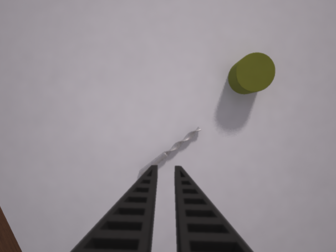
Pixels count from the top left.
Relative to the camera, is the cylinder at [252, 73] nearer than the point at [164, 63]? yes
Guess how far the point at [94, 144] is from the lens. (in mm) around 185 mm
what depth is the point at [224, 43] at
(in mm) around 169 mm
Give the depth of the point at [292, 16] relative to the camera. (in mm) around 164 mm
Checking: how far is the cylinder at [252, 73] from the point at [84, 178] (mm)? around 216 mm
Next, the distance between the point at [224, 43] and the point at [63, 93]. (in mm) around 186 mm
